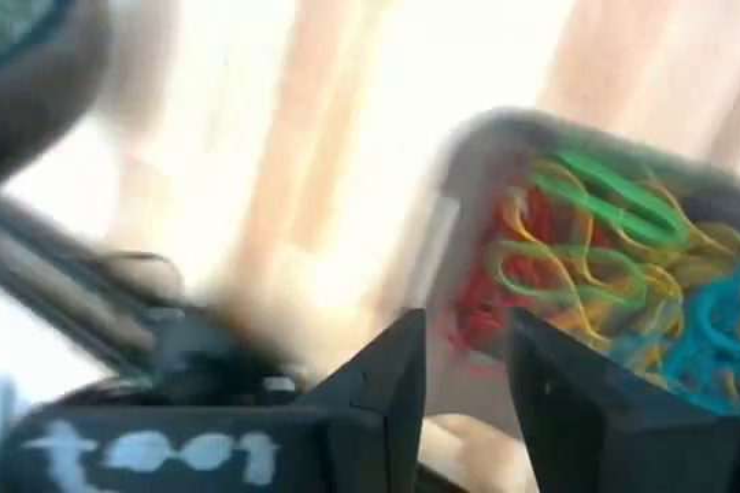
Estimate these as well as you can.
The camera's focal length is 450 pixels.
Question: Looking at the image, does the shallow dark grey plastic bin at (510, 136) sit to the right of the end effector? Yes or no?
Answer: Yes

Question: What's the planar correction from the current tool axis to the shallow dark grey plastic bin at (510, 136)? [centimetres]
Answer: Right by 3.1 centimetres and up by 3.3 centimetres

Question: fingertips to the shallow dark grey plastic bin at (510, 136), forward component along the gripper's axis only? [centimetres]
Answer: 13.8 centimetres

